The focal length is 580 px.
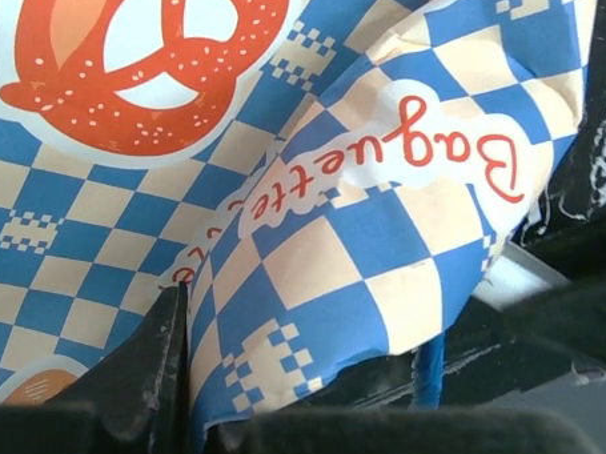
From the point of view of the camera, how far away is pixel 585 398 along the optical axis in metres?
0.612

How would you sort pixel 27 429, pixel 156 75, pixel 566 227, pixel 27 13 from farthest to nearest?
1. pixel 566 227
2. pixel 156 75
3. pixel 27 13
4. pixel 27 429

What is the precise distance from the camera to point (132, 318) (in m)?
0.215

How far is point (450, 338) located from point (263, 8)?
0.362 m

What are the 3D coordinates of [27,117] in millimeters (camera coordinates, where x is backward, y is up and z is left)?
(-158, 32, 81)

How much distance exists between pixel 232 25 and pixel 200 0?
1.3cm

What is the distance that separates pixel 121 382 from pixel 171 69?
0.115m

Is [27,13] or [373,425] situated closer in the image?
[373,425]

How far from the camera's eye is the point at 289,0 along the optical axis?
0.175 m

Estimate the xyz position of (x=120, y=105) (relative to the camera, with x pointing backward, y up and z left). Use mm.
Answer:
(-170, 37, 56)

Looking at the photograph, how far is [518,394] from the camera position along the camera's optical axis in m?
0.549

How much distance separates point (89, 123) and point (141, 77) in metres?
0.021

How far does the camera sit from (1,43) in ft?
0.474

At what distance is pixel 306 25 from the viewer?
0.182 meters

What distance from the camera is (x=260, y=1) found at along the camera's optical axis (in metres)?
0.171

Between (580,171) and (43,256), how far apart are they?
44.3 centimetres

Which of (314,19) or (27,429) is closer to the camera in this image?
(27,429)

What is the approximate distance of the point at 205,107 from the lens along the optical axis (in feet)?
0.603

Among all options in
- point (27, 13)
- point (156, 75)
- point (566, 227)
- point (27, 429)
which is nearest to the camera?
point (27, 429)

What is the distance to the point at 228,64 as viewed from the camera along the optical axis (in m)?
0.179

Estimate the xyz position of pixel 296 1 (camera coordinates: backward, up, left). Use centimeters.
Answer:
(-17.6, 6.8, 0.2)

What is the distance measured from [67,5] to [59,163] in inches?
1.90

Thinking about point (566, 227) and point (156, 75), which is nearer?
point (156, 75)
